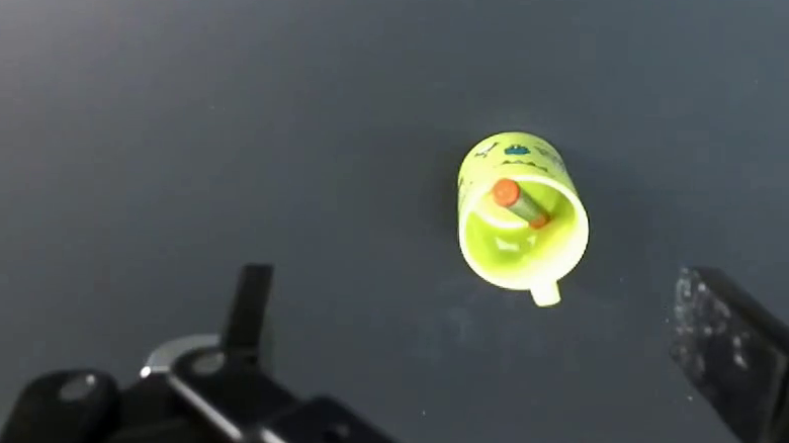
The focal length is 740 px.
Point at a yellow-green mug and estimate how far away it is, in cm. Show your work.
Position in the image: (524, 252)
Edge pixels: (488, 281), (551, 147)
Apparent span = √((551 - 488)² + (281 - 147)²) = 148 px
True span ≈ 11.1 cm
Depth = focal length × true span / apparent span = 740 × 11.1 / 148 = 55.5 cm
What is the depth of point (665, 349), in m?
0.645
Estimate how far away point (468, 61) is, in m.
0.559
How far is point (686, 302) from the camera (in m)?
0.158
